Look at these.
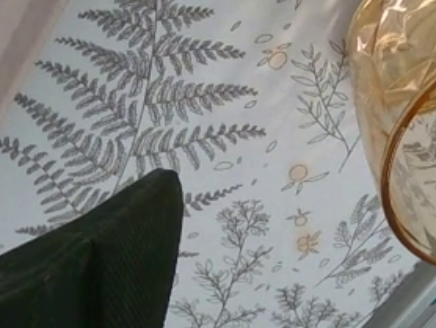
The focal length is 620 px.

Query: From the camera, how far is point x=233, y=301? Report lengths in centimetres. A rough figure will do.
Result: 32 centimeters.
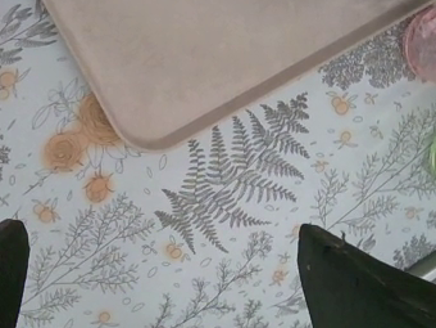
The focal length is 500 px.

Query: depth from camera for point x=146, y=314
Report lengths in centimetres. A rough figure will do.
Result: 41 centimeters.
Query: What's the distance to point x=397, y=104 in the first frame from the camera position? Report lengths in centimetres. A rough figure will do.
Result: 16 centimeters.
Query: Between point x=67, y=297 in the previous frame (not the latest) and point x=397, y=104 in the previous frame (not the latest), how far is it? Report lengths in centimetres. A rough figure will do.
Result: 10 centimeters.
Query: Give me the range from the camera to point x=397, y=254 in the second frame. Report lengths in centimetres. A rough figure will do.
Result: 47 centimeters.
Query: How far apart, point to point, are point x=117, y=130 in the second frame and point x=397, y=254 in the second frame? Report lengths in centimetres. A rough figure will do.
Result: 28 centimeters.
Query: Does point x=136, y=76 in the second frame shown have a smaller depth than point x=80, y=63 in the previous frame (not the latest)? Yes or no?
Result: No.
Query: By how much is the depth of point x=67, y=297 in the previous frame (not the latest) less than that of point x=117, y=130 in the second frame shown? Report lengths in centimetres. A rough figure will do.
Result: 28 centimeters.
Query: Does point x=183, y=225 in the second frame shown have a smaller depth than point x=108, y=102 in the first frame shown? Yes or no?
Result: No.
